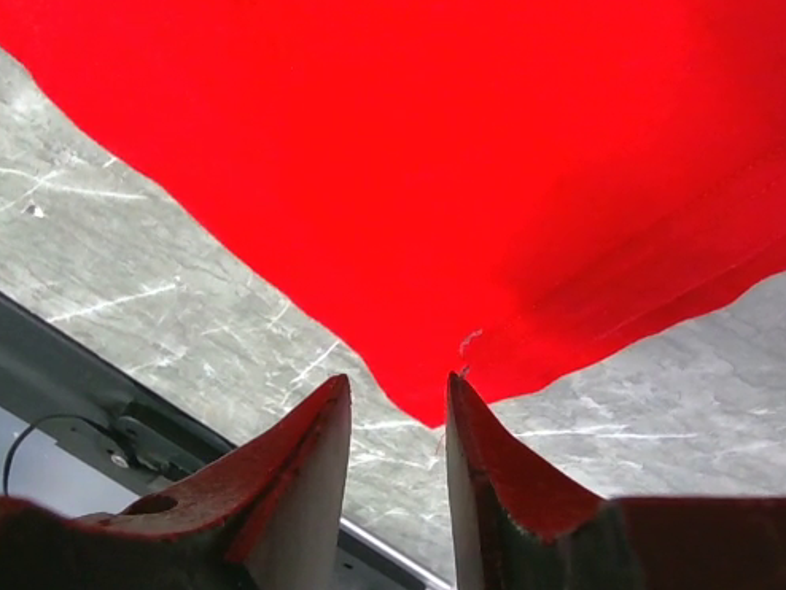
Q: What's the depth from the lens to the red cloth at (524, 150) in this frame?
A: Around 15.1 cm.
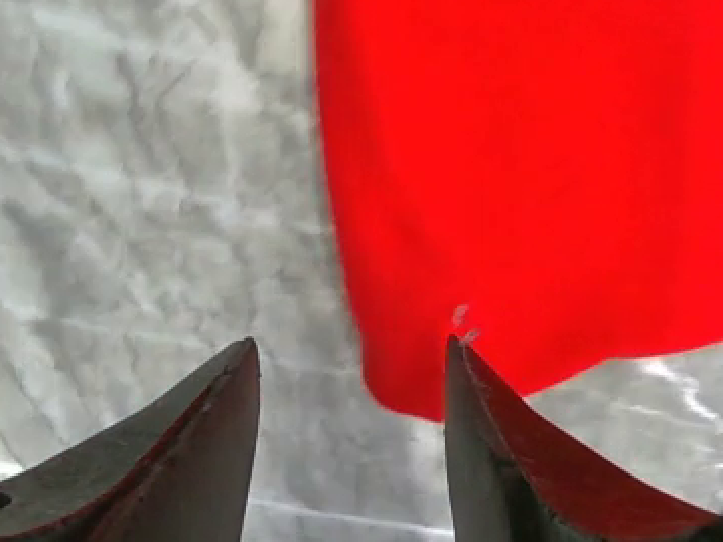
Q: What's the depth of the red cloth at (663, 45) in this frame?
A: Around 17.3 cm.
